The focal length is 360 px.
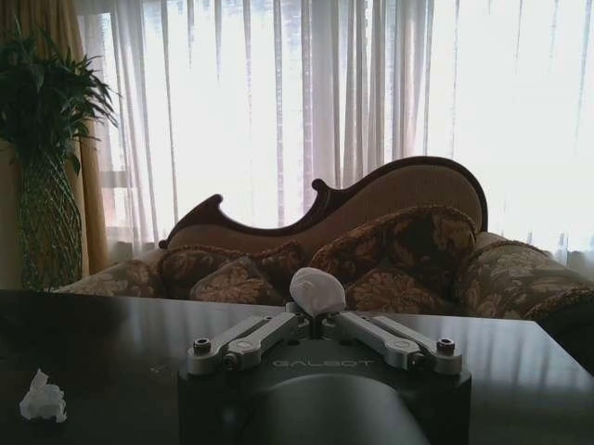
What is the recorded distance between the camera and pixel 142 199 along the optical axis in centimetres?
262.2

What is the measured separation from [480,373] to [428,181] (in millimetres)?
1359

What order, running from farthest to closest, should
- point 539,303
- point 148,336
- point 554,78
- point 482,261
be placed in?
point 554,78, point 482,261, point 539,303, point 148,336

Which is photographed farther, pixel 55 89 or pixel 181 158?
pixel 181 158

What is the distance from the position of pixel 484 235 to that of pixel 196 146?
6.044ft

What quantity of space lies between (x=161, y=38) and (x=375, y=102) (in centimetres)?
147.4

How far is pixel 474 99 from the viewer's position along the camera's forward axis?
216.4 centimetres

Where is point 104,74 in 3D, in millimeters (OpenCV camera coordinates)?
(-1322, -1051, 2511)

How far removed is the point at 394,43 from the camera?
219.9cm

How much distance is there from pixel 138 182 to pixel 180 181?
0.330 metres

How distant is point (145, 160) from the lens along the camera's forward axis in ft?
8.416

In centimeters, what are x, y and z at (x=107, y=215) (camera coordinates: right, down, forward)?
(-139.0, -6.9, 269.0)

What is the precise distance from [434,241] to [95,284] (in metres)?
1.375

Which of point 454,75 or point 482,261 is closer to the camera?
point 482,261

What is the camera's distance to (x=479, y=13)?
2.089 m

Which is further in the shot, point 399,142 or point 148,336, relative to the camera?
point 399,142

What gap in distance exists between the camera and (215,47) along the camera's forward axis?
2.346m

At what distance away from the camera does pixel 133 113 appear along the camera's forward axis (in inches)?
99.19

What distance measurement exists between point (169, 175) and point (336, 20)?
4.886 feet

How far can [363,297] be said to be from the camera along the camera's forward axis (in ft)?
4.509

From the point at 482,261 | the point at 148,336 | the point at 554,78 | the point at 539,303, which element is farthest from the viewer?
the point at 554,78

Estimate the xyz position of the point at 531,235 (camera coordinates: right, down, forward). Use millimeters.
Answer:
(1465, 69, 2222)

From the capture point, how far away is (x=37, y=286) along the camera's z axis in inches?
78.42
